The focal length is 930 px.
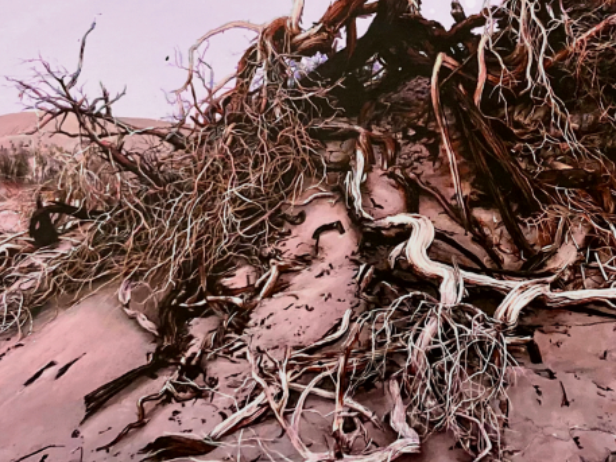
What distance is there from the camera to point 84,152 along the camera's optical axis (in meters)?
6.32

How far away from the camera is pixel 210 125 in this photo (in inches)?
228

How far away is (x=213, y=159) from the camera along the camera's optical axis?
5585 mm

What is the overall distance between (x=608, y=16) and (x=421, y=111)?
49.1 inches

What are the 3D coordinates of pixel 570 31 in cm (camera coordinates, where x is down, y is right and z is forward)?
(-111, 146, 498)

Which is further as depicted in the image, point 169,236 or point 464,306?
point 169,236

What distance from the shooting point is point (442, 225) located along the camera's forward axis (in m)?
4.89

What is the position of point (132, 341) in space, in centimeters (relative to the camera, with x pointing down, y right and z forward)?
(60, -92, 523)

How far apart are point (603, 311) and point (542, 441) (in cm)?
88

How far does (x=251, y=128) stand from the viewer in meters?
5.63

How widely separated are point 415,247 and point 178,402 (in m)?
1.34

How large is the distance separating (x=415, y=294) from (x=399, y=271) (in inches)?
9.7

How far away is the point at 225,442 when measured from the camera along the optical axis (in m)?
4.15

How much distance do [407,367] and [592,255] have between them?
1.24 m

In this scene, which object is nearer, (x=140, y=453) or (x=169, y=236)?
(x=140, y=453)

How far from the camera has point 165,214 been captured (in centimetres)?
571

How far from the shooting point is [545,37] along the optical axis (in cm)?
488

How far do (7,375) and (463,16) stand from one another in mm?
3303

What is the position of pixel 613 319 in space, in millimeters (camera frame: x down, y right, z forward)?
(435, 1492, 4355)

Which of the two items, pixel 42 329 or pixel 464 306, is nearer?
pixel 464 306

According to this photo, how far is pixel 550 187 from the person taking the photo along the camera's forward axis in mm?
4860
